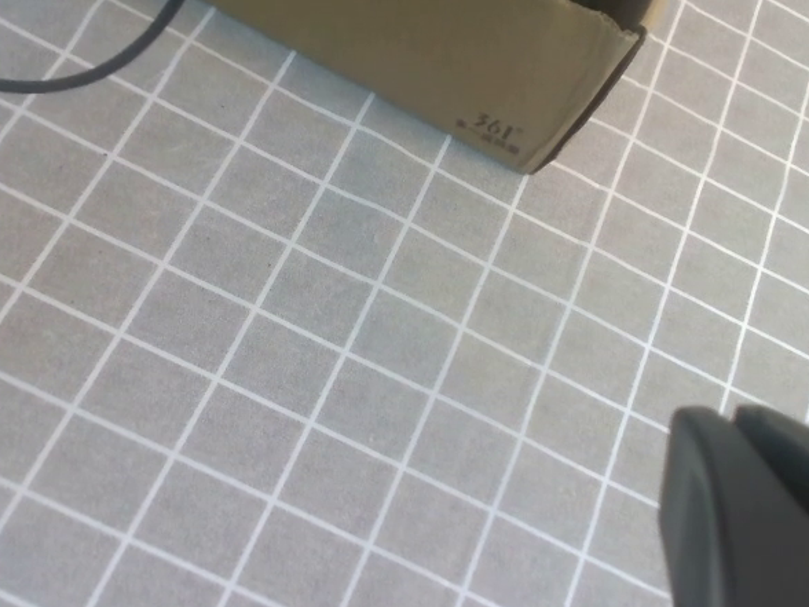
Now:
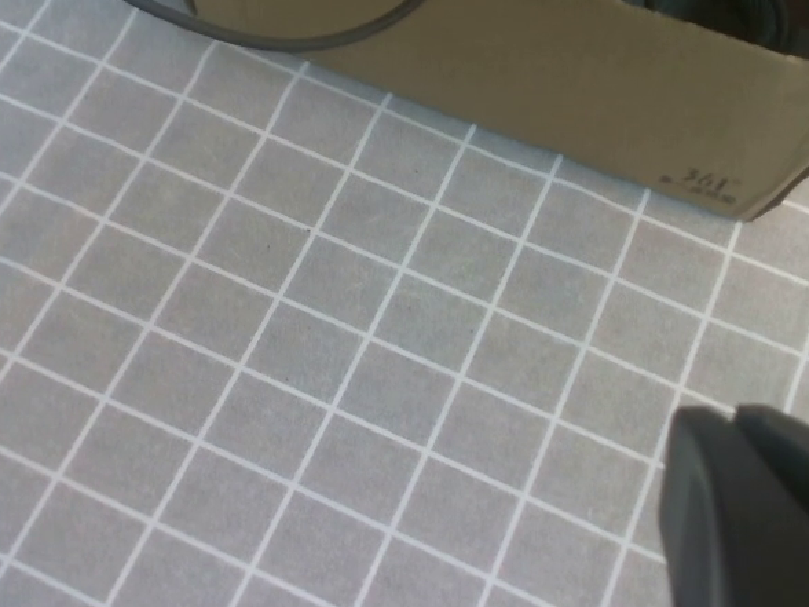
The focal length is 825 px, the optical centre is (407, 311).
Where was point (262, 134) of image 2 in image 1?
[61, 53]
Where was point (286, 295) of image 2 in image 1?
[77, 217]
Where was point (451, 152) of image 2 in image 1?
[259, 91]
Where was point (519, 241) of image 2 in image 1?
[321, 183]
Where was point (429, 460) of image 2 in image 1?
[219, 387]
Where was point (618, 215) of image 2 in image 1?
[416, 166]
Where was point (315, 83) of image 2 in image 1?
[122, 6]
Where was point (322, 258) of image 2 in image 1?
[118, 183]
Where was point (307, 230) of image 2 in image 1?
[104, 154]
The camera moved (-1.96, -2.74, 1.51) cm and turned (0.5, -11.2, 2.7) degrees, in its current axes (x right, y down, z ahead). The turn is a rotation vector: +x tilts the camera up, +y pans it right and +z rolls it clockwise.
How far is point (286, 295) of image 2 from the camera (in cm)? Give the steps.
Match in image 1: (77, 217)
Lens distortion: small
Corrected for the turn = (77, 217) rotated by (-0.5, 11.2, -2.7) degrees = (249, 240)
Disparity in y = 240 − 295 = -55 px
Pixels from centre = 240 − 311 = -71 px
Depth = (focal length × move down − pixels from centre × move ahead) ÷ disparity = (825 × (-2.74) − (-71) × 1.51) ÷ (-55) = (-2260.5 − (-107.21)) ÷ (-55) = -2153.29 ÷ (-55) = 39.2 cm
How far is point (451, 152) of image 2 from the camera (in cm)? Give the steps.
Match in image 1: (259, 91)
Lens distortion: small
Corrected for the turn = (259, 91) rotated by (-0.5, 11.2, -2.7) degrees = (412, 106)
Disparity in y = 106 − 152 = -46 px
Pixels from centre = 106 − 311 = -205 px
Depth = (focal length × move down − pixels from centre × move ahead) ÷ disparity = (825 × (-2.74) − (-205) × 1.51) ÷ (-46) = (-2260.5 − (-309.55)) ÷ (-46) = -1950.95 ÷ (-46) = 42.4 cm
